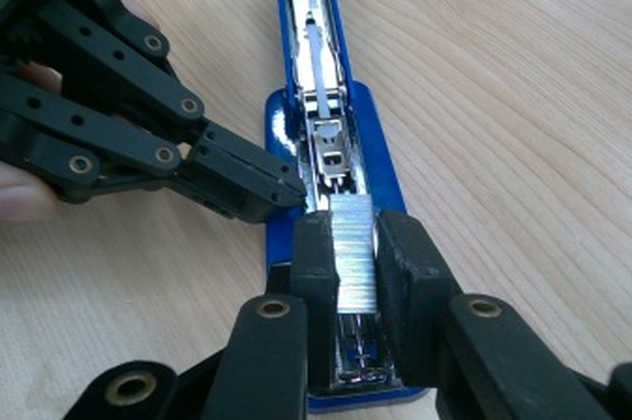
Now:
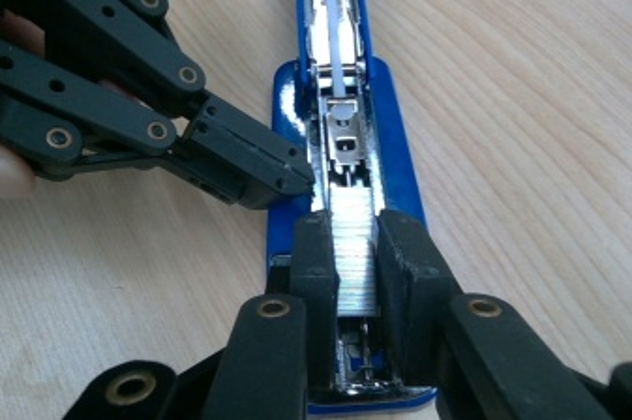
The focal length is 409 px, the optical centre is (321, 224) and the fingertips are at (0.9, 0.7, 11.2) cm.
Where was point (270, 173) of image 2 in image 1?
[266, 188]
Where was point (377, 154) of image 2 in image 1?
[362, 167]
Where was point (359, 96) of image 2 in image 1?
[342, 116]
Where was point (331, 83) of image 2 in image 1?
[316, 106]
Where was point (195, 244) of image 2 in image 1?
[200, 259]
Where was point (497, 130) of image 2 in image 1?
[473, 140]
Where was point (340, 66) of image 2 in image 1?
[324, 91]
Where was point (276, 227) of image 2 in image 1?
[274, 239]
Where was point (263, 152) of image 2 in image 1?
[258, 170]
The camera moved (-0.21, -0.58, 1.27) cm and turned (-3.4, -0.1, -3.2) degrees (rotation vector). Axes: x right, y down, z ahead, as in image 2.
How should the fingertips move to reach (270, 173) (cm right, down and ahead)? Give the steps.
Match in image 1: (266, 188)
Lens distortion: small
Corrected for the turn = (266, 188) rotated by (3.4, 0.1, 3.2) degrees = (269, 160)
Disparity in y = 160 - 173 = -13 px
Pixels from centre = 160 - 224 = -64 px
Depth = (focal length * move down - pixels from centre * move ahead) / disparity = (409 * (-0.58) - (-64) * 1.27) / (-13) = (-237.22 - (-81.28)) / (-13) = -155.94 / (-13) = 12.0 cm
Right of the camera = (x - centre x) * depth / focal length = (270 - 321) * 12.0 / 409 = -1.5 cm
Down from the camera = (y - centre y) * depth / focal length = (173 - 224) * 12.0 / 409 = -1.5 cm
From the fingertips = (right, down, depth) - fingertips = (-1.5, -1.5, 12.0) - (0.9, 0.7, 11.2) = (-2.4, -2.2, 0.8) cm
If I closed now, would that point be between the fingertips? no
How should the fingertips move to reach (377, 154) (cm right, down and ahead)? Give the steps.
Match in image 1: (362, 167)
Lens distortion: small, but the shift is too small to rely on once the turn is undone
Depth: about 13.2 cm
Right of the camera = (x - centre x) * depth / focal length = (377 - 321) * 13.2 / 409 = 1.8 cm
Down from the camera = (y - centre y) * depth / focal length = (154 - 224) * 13.2 / 409 = -2.3 cm
From the fingertips = (right, down, depth) - fingertips = (1.8, -2.3, 13.2) - (0.9, 0.7, 11.2) = (0.9, -3.0, 2.0) cm
If I closed now, would that point be between the fingertips? no
